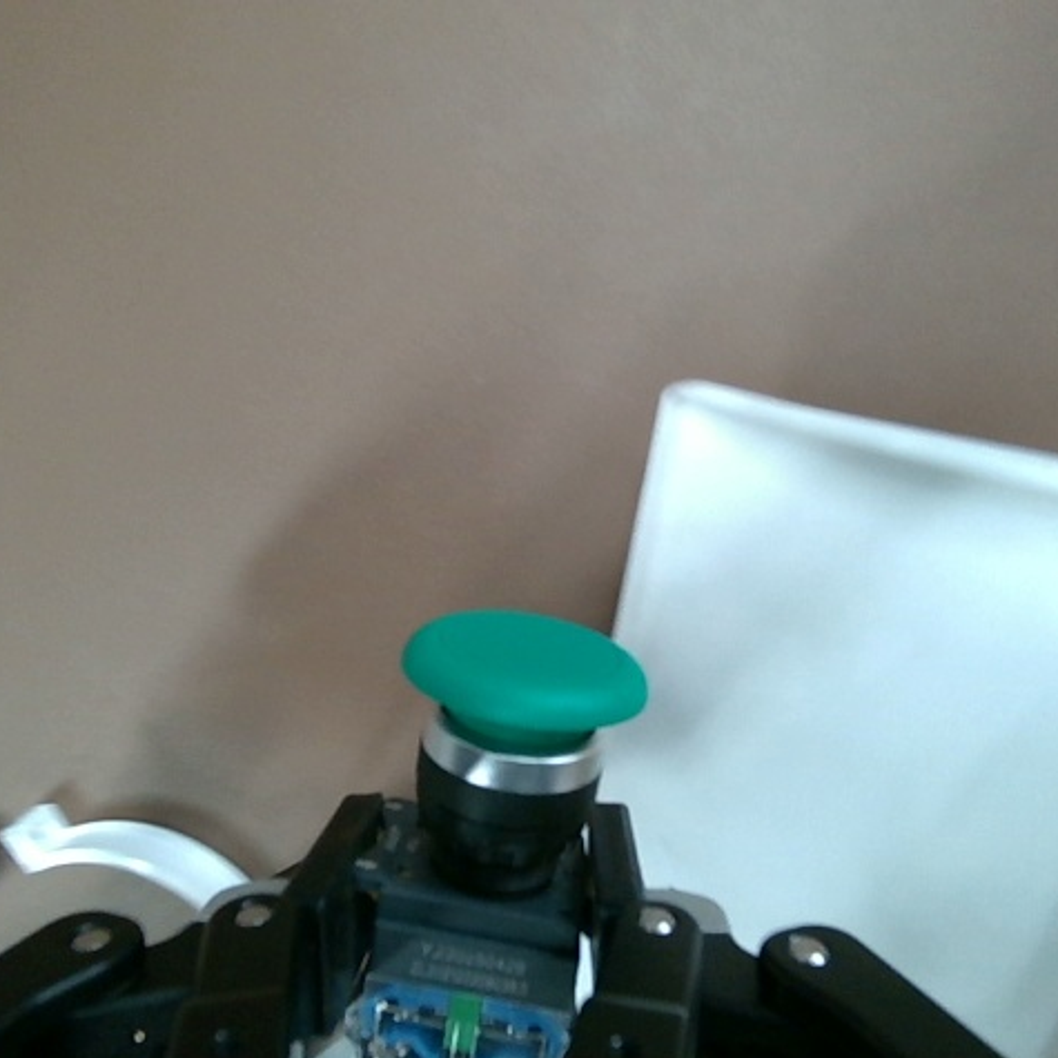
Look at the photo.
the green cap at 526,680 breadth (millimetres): 37
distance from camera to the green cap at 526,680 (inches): 5
